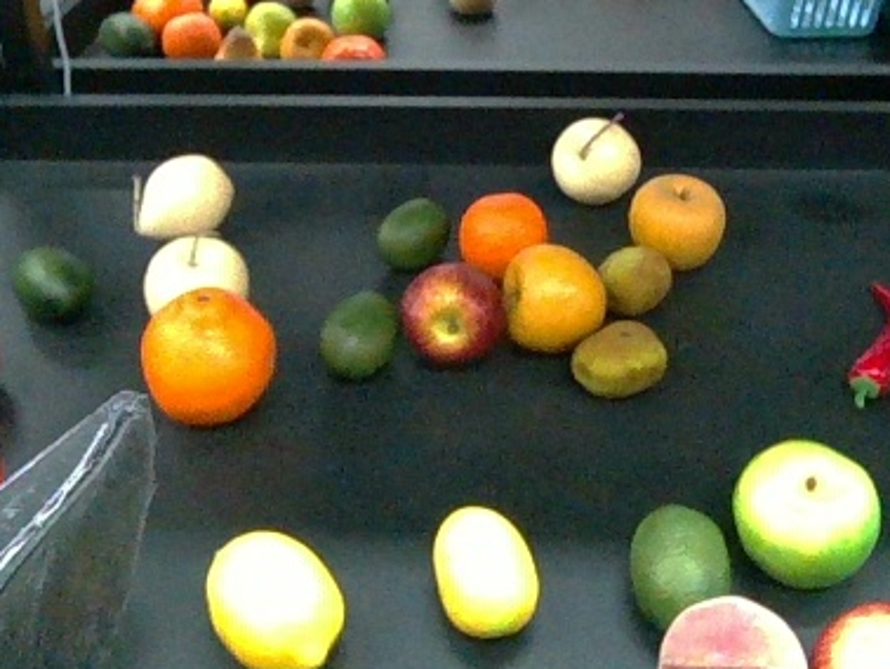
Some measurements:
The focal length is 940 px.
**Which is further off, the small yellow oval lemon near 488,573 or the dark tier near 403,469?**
The dark tier

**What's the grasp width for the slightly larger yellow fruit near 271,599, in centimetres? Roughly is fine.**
About 9 cm

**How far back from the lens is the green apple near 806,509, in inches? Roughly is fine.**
About 21 in

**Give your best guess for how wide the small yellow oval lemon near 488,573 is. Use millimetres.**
About 59 mm

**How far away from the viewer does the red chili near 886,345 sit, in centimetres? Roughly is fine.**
About 73 cm

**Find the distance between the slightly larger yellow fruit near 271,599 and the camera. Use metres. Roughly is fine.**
About 0.50 m

